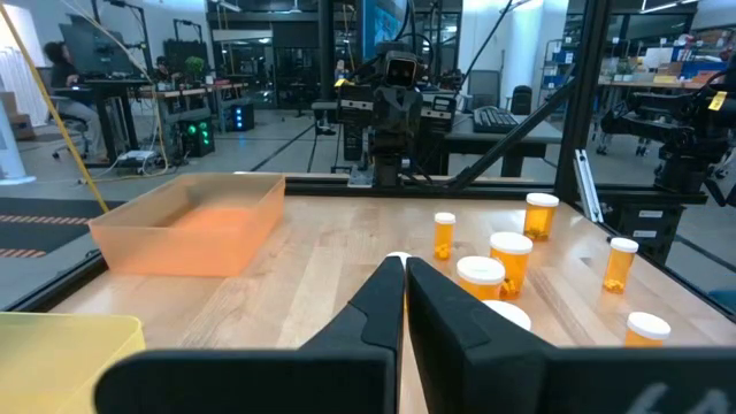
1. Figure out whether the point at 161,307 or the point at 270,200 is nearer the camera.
In the comparison between the point at 270,200 and the point at 161,307, the closer to the camera is the point at 161,307.
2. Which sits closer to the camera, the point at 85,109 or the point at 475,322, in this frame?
Between the point at 85,109 and the point at 475,322, the lens is nearest to the point at 475,322.
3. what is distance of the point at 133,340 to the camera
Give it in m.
From the lens, the point at 133,340 is about 0.261 metres away.
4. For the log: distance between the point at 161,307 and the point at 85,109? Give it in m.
The actual distance between the point at 161,307 and the point at 85,109 is close to 4.147 metres.
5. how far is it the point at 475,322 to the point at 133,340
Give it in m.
Going straight from the point at 475,322 to the point at 133,340 covers 0.279 metres.
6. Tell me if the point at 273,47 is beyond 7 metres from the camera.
No
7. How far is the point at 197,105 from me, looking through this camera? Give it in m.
The point at 197,105 lies at roughly 4.501 metres from the camera.
